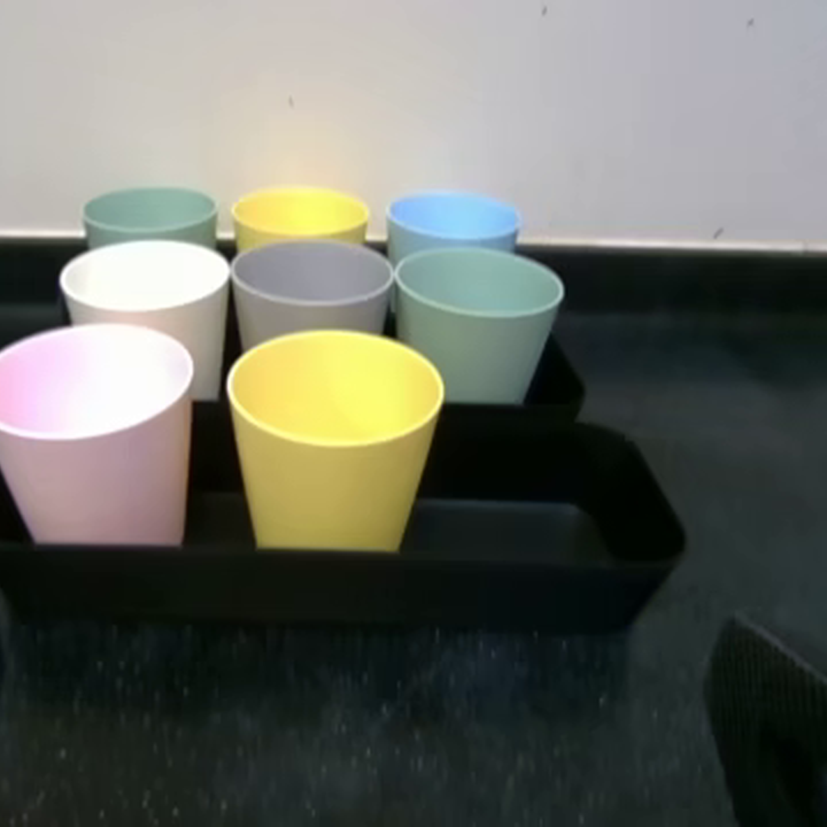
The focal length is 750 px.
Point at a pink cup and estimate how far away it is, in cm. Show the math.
Pixel: (83, 405)
Edges: (81, 327), (81, 543)
Apparent size = 543 - 327 = 216 px
Actual size ≈ 8.2 cm
Distance from the camera = focal length × actual size / apparent size = 750 × 8.2 / 216 = 28.5 cm
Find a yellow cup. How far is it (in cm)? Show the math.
Pixel: (334, 389)
Edges: (335, 331), (335, 547)
Apparent size = 547 - 331 = 216 px
Actual size ≈ 8.2 cm
Distance from the camera = focal length × actual size / apparent size = 750 × 8.2 / 216 = 28.5 cm
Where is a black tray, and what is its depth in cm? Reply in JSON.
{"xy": [577, 575], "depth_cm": 25.5}
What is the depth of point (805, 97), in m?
0.448
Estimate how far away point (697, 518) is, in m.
0.338
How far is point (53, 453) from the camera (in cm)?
23.4
